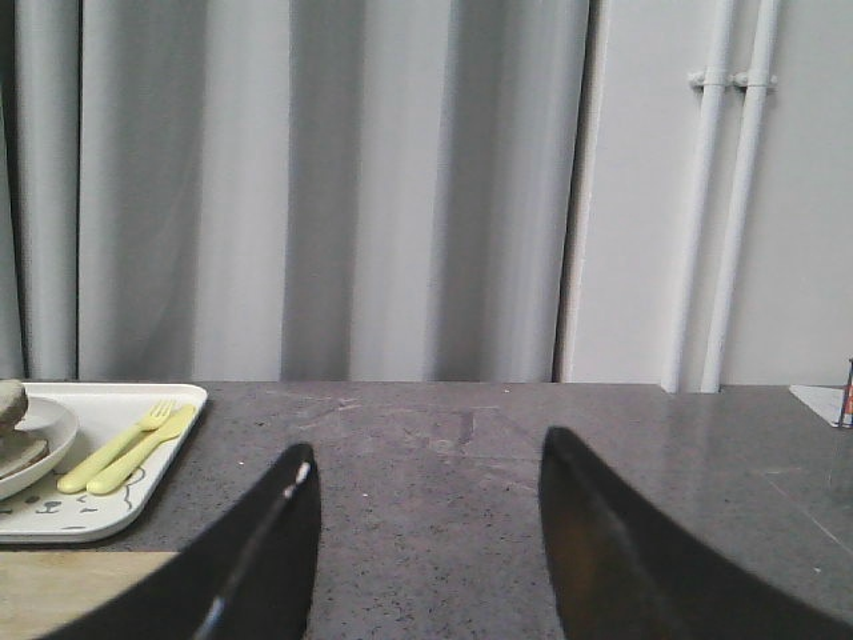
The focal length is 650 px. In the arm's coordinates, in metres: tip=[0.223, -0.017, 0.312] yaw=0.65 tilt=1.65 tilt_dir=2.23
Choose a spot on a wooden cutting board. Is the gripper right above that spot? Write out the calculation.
Wooden cutting board: pixel (48, 587)
Spot straight below the gripper: below the picture
Gap right in the picture ≈ -0.220 m
Gap up in the picture ≈ 0.215 m
Picture right, in the arm's axes = (cos(yaw), sin(yaw)) = (cos(0.65), sin(0.65)) = (0.796, 0.605)
Picture up, in the arm's axes = (-sin(yaw), cos(yaw)) = (-0.605, 0.796)
Move = gap right · picture right + gap up · picture up = -0.220 · (0.796, 0.605) + 0.215 · (-0.605, 0.796) = (-0.305, 0.038) m
Goal = tip + move = (0.223, -0.017) + (-0.305, 0.038) = (-0.082, 0.021) m
Length of the move = √((-0.305)² + 0.038²) = 0.307 m
Lined up (within 0.02 m)? 0.307 ≥ 0.02, so no
